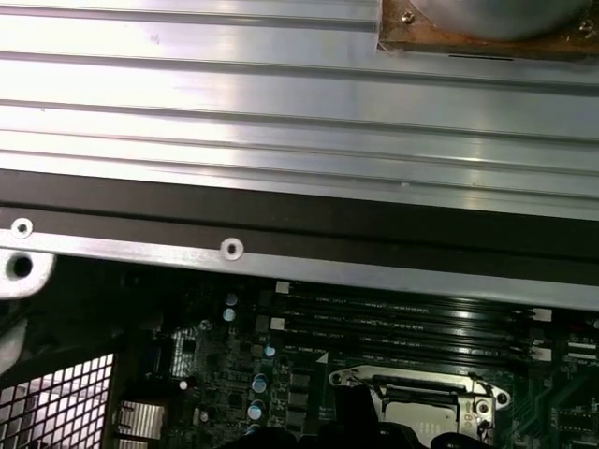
### What's the camera's distance to the cpu at [422, 414]?
8.1 inches

### What's the camera's distance to the cover at [411, 383]?
8.4 inches

### What's the camera's distance to point [520, 149]?
9.9 inches

### What's the camera's distance to point [166, 379]?
8.7 inches

### What's the camera's distance to point [431, 415]?
8.1 inches

### What's the camera's distance to point [481, 136]?
10.1 inches

### Compute the depth of point [190, 65] in camera coordinates.
10.5 inches

### How far does the camera sit from point [69, 123]?
10.3 inches

